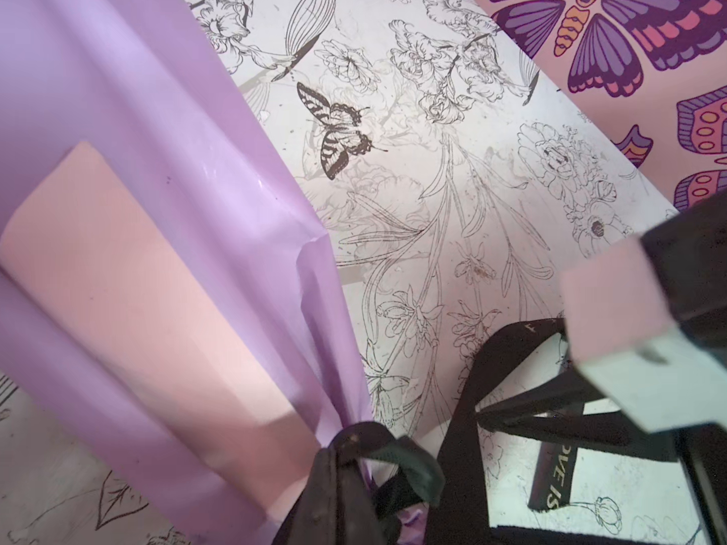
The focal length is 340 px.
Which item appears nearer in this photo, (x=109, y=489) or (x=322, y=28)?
(x=109, y=489)

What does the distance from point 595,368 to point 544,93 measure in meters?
0.48

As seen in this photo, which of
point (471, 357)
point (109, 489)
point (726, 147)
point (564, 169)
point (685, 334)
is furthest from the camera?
point (726, 147)

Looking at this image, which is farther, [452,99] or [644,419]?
[452,99]

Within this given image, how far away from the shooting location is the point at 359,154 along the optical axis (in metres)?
0.28

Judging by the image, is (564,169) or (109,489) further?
(564,169)

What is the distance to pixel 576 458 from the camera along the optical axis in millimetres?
239

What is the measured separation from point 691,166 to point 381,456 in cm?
60.3

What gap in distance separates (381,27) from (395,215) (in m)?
0.23

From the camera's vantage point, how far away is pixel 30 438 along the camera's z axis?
0.13 metres

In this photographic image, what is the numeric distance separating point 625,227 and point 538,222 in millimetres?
133

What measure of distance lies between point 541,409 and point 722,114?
1.659ft

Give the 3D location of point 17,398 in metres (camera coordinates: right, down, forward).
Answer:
(-0.146, 0.050, 0.131)

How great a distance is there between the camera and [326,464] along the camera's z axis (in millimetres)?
84

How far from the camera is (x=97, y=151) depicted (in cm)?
8.8

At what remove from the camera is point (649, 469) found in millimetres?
261

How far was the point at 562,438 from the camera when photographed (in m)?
0.17

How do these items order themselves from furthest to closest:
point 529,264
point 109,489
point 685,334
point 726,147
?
point 726,147, point 529,264, point 109,489, point 685,334

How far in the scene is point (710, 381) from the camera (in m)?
0.07

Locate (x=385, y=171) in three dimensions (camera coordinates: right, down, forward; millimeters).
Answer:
(16, -76, 278)

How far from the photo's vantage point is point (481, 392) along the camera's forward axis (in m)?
0.22

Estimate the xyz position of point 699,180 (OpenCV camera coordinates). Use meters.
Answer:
(0.437, -0.112, 0.488)

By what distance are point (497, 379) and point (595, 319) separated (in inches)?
6.40
